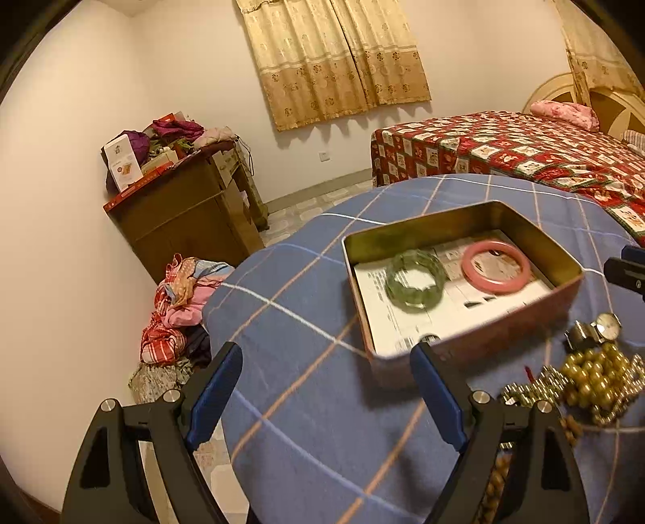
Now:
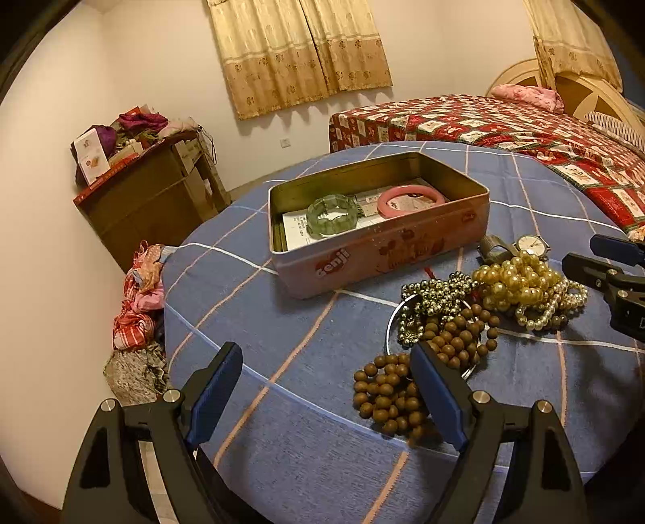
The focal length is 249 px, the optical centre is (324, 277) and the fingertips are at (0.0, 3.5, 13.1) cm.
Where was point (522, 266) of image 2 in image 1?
[605, 361]
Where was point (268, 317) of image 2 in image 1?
[353, 413]
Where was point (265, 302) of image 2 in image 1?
[347, 391]
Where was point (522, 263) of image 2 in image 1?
[605, 358]
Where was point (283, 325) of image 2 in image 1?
[371, 425]
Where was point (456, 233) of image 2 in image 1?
[549, 317]
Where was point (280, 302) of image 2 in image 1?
[364, 390]
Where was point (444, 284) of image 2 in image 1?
[543, 389]
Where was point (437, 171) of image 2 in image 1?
[519, 224]
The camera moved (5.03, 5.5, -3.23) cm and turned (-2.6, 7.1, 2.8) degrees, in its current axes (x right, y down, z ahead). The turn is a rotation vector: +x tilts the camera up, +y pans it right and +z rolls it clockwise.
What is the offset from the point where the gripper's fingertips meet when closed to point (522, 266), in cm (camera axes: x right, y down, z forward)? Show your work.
Same point in image 1: (605, 361)
Lens distortion: too large to triangulate
Depth: about 13.6 cm
Right of the camera: about 14.2 cm
Down from the camera: about -0.8 cm
From the fingertips = (right, down, depth) - fingertips = (14.2, -0.8, 13.6) - (0.0, 3.5, 13.1) = (14.2, -4.3, 0.5) cm
Would closing now pinch that exact spot? no
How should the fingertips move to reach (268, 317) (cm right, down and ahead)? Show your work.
Same point in image 1: (353, 413)
Lens distortion: too large to triangulate
Depth: about 19.0 cm
Right of the camera: about -4.4 cm
Down from the camera: about 3.2 cm
From the fingertips = (right, down, depth) - fingertips = (-4.4, 3.2, 19.0) - (0.0, 3.5, 13.1) = (-4.4, -0.3, 5.9) cm
Would closing now pinch that exact spot? no
